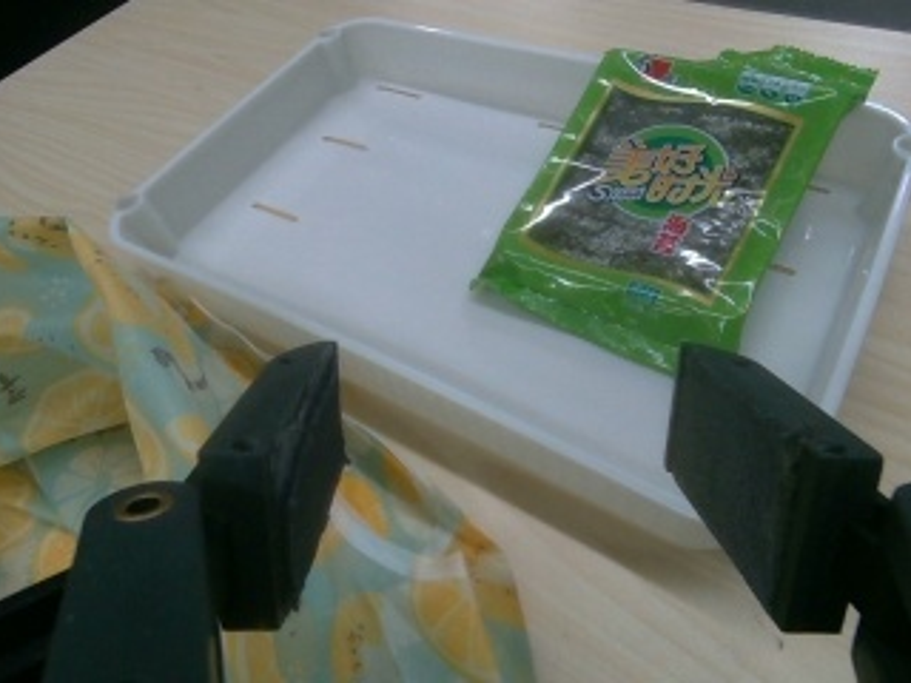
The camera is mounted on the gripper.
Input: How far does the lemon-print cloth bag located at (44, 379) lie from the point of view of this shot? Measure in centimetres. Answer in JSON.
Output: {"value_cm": 21.7}
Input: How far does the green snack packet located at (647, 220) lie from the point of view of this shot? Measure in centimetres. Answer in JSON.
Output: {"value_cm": 25.5}
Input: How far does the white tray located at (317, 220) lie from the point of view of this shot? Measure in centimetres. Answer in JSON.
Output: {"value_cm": 32.7}
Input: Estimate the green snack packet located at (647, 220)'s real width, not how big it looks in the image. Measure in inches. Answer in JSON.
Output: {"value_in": 4.2}
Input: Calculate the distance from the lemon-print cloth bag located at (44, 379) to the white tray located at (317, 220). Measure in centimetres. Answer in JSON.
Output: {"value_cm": 15.3}
